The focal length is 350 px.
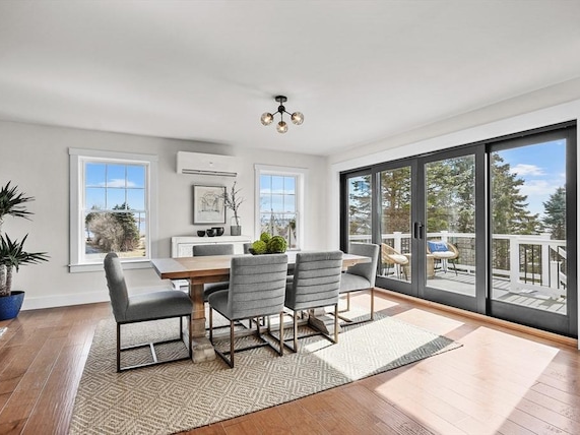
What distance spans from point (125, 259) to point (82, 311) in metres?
0.92

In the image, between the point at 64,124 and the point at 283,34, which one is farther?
the point at 64,124

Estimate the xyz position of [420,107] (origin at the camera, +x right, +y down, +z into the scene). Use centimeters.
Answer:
(147, -124, 396)

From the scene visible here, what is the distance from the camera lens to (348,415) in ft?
6.90

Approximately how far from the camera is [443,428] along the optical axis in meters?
1.95

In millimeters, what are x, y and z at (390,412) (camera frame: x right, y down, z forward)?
(610, 1179, 2129)

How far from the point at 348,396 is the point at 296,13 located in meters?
2.47

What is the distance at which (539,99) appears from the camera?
3.41m

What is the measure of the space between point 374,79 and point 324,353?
8.13ft

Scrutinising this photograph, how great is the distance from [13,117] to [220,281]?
355 cm

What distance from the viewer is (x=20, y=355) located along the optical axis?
10.1 ft

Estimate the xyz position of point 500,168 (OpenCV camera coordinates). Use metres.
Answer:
(2.35, -0.55, 3.91)

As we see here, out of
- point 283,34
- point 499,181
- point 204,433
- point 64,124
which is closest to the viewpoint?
point 204,433

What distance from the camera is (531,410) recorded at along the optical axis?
6.97ft

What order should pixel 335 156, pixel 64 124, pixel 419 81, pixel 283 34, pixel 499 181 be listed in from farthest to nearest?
pixel 335 156 > pixel 64 124 > pixel 499 181 > pixel 419 81 > pixel 283 34

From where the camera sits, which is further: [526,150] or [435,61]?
[526,150]

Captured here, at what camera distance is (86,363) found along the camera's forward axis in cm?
289

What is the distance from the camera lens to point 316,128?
15.9 ft

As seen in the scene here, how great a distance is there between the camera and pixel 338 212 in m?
6.45

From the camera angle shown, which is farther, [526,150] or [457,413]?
[526,150]

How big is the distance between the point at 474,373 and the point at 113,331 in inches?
134

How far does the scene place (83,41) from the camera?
2518 millimetres

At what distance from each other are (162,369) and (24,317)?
8.70ft
